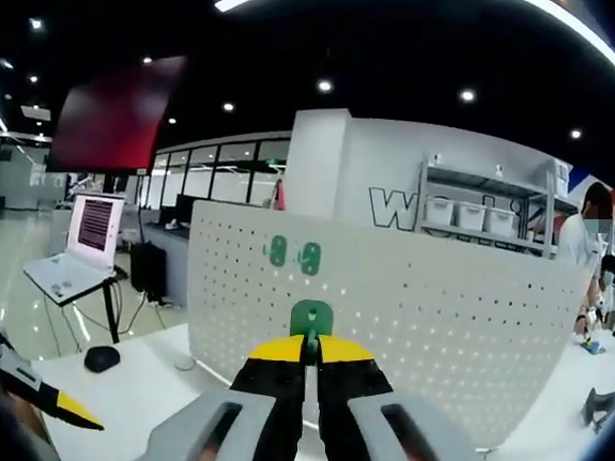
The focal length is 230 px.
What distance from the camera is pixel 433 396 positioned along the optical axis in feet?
0.73

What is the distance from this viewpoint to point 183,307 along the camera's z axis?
2030 mm

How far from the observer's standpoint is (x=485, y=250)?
21.0 centimetres

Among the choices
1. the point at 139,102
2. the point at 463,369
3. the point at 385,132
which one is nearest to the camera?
the point at 463,369

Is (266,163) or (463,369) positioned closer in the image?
(463,369)

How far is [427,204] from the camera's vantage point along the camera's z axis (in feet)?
6.15

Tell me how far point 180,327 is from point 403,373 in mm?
590

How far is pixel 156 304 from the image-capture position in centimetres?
192.4

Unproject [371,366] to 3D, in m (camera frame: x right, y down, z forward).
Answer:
(0.025, 0.054, 0.076)

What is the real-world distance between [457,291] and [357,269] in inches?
5.19

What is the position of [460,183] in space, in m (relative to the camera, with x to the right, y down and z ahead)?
(1.663, -0.517, 2.022)

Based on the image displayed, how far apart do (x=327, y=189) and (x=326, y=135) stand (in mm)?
702

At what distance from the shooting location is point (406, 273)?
251 mm

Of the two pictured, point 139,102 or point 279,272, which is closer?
point 279,272

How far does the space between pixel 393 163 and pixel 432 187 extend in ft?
1.86

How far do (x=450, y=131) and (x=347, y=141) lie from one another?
1.38 meters

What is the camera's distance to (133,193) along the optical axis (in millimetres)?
4458

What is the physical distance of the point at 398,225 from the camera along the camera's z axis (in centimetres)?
251.1

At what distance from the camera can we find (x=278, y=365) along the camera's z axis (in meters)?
0.07

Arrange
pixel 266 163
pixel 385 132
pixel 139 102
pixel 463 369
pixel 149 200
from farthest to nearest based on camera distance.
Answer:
1. pixel 149 200
2. pixel 266 163
3. pixel 385 132
4. pixel 139 102
5. pixel 463 369

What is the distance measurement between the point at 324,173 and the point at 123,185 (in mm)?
2455

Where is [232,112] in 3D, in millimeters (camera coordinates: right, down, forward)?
(-1386, -2168, 3608)

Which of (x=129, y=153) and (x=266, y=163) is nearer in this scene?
(x=129, y=153)
